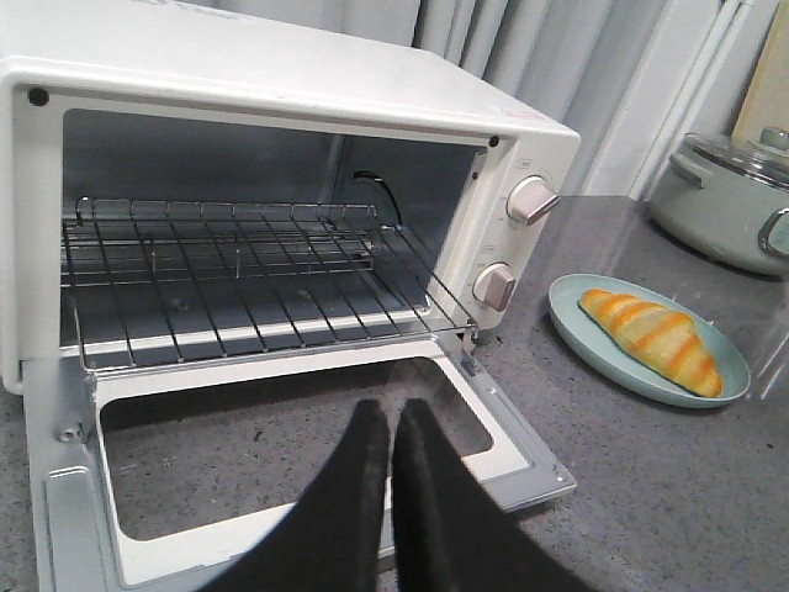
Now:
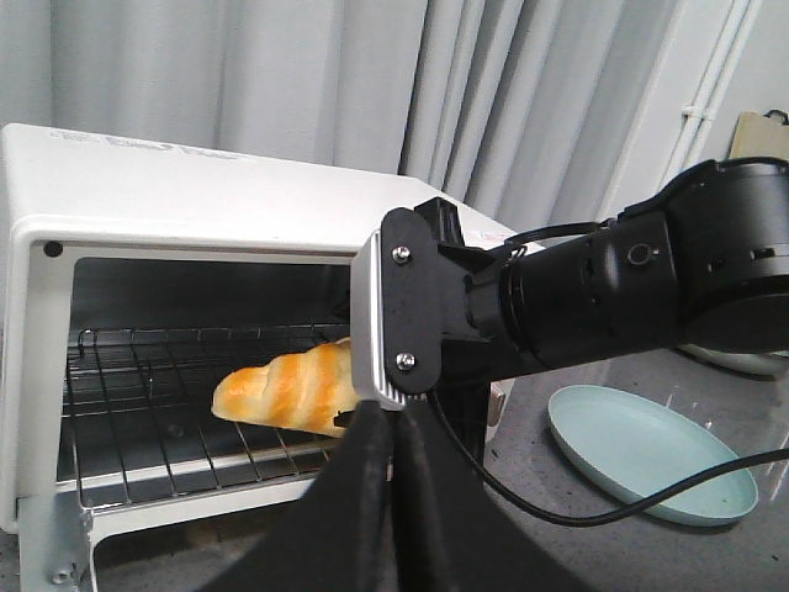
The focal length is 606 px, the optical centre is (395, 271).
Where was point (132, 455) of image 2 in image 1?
[136, 325]
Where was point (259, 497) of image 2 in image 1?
[266, 369]
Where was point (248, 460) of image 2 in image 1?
[255, 334]
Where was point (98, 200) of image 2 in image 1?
[85, 47]
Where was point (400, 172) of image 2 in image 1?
[412, 47]
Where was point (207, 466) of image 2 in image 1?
[213, 338]
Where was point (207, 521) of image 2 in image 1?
[214, 389]
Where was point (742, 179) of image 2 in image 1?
moved
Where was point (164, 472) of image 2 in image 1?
[169, 342]
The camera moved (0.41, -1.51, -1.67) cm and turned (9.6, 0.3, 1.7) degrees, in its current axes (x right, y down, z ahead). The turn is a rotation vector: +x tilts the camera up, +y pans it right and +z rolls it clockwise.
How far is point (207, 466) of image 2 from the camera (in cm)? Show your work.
Same point in image 1: (213, 338)
Lens distortion: small
Corrected for the turn = (213, 338) rotated by (-9.6, -0.3, -1.7) degrees = (207, 450)
Disparity in y = 450 - 466 = -16 px
Pixels from centre = 450 - 271 = 179 px
Depth = (focal length * move down - pixels from centre * move ahead) / disparity = (606 * (-1.51) - 179 * (-1.67)) / (-16) = (-915.06 - (-298.93)) / (-16) = -616.13 / (-16) = 38.5 cm
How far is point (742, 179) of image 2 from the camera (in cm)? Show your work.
Same point in image 1: it moved, so can't triangulate
Depth ≈ 20.8 cm
